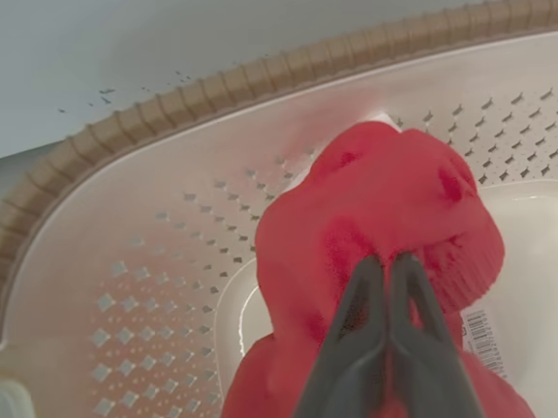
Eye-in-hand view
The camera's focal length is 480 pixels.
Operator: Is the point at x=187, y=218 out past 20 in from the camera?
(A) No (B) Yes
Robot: A
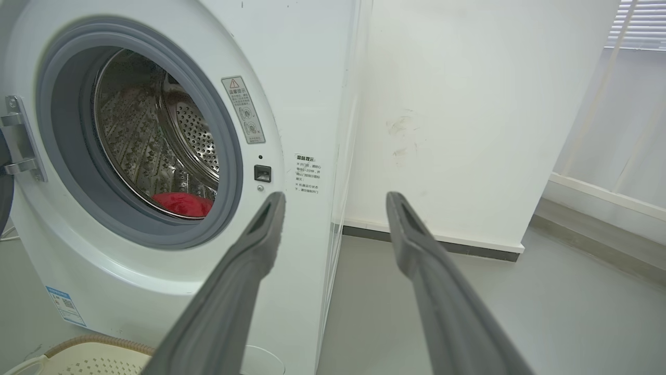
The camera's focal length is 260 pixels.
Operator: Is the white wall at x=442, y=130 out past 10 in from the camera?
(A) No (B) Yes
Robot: B
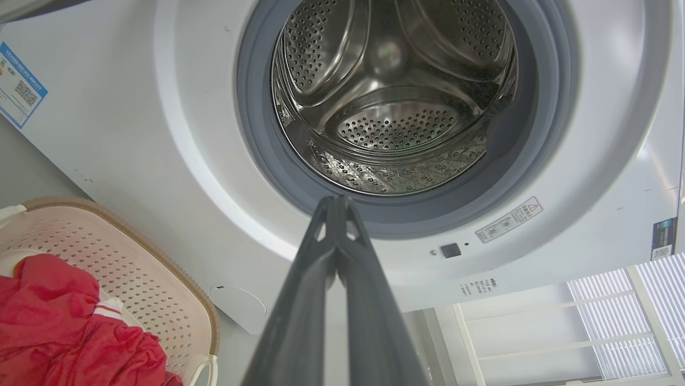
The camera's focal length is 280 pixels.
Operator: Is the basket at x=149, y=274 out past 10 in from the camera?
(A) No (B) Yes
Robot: B
